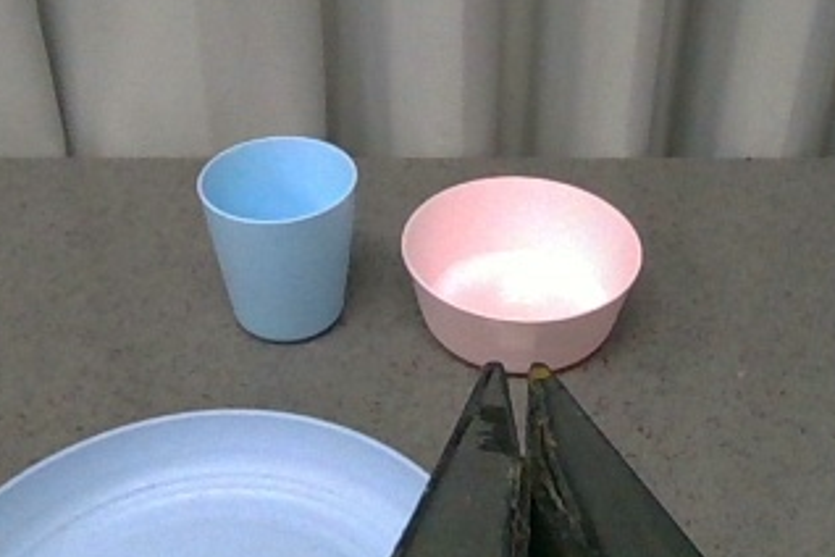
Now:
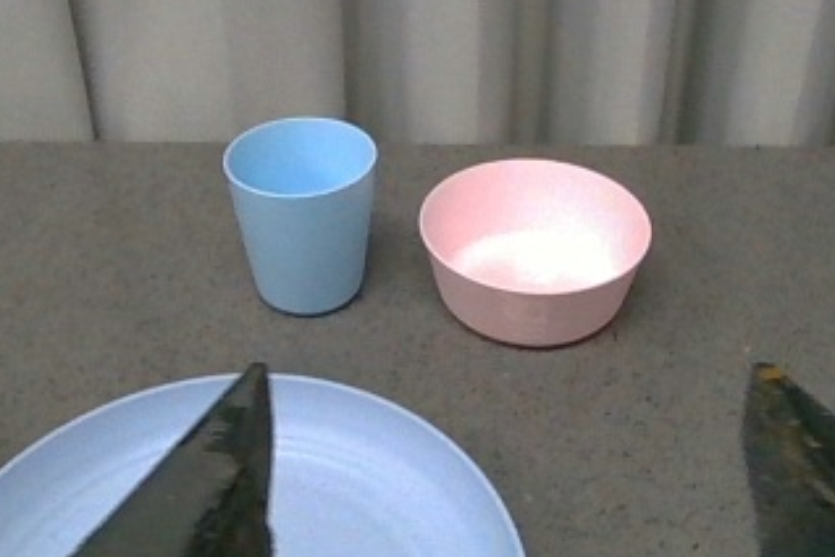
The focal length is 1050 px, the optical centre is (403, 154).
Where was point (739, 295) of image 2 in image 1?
[732, 316]
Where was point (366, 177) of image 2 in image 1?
[346, 200]
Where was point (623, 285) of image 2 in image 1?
[614, 309]
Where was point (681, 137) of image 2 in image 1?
[671, 148]
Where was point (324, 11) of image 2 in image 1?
[303, 23]
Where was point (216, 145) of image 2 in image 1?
[193, 162]
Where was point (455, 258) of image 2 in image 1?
[439, 283]
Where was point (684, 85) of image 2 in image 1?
[673, 95]
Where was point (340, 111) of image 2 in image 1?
[320, 124]
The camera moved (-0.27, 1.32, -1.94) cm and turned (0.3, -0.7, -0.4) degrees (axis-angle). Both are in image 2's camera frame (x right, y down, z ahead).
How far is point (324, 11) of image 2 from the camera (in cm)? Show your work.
Match in image 1: (303, 23)
Lens distortion: small
Without the rotation = (303, 23) rotated by (-0.3, 0.7, 0.4) degrees = (317, 28)
Shift in y = 28 - 11 = 17 px
Pixels from centre = 28 - 154 = -126 px
Depth = (focal length * move down - pixels from centre * move ahead) / shift = (1050 * 1.32 - (-126) * (-1.94)) / 17 = (1386 - 244.44) / 17 = 1141.56 / 17 = 67.2 cm
